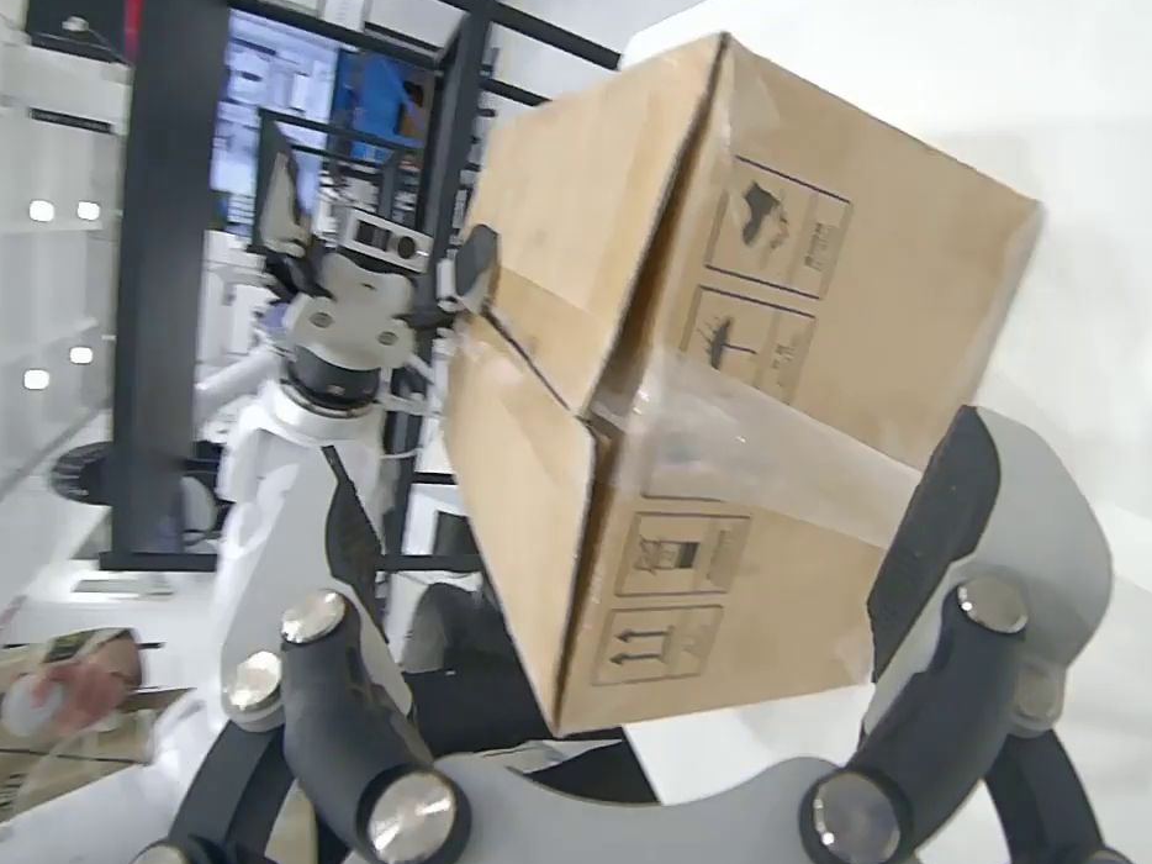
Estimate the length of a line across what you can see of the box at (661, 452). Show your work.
Physical span ≈ 23.1 cm
Edges: (556, 729), (803, 81)
Apparent span = sqrt((803 - 556)^2 + (729 - 81)^2) = 693 px
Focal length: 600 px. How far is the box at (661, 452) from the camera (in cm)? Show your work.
Distance = focal length * physical span / apparent span = 600 * 23.1 / 693 = 20.0 cm
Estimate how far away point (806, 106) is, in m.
0.172
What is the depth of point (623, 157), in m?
0.197
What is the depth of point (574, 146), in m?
0.242
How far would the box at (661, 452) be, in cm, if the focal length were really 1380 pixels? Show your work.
Distance = focal length * physical span / apparent span = 1380 * 23.1 / 693 = 46.0 cm
